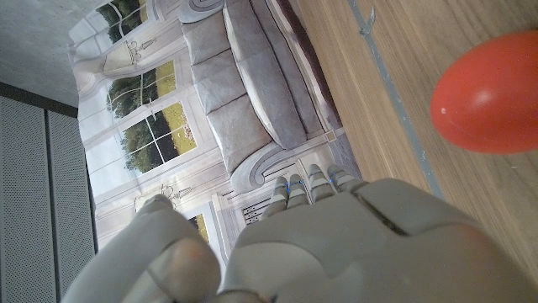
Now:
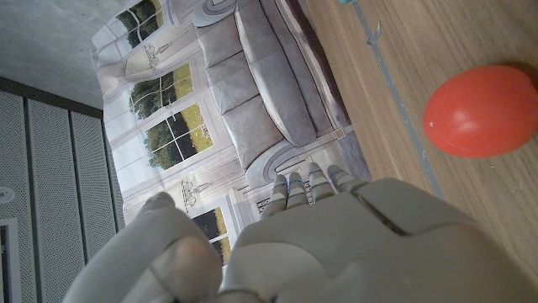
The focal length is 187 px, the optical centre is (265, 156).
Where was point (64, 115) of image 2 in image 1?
[39, 114]
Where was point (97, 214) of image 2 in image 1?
[70, 222]
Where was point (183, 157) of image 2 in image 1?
[164, 160]
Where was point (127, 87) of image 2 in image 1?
[105, 83]
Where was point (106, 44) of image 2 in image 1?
[85, 38]
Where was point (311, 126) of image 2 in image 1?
[301, 128]
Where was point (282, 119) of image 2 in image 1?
[270, 120]
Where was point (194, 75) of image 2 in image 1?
[178, 72]
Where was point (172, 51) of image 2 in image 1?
[156, 48]
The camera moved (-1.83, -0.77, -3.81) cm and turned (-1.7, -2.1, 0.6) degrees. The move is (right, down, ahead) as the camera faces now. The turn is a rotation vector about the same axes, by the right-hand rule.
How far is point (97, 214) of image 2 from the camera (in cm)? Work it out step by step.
In image 1: (70, 222)
Lens distortion: small, but non-square pixels can throw off triangulation
Estimated depth ≈ 109.1 cm
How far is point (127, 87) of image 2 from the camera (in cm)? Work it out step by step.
In image 1: (105, 83)
Lens distortion: small, but non-square pixels can throw off triangulation
Estimated depth ≈ 70.7 cm
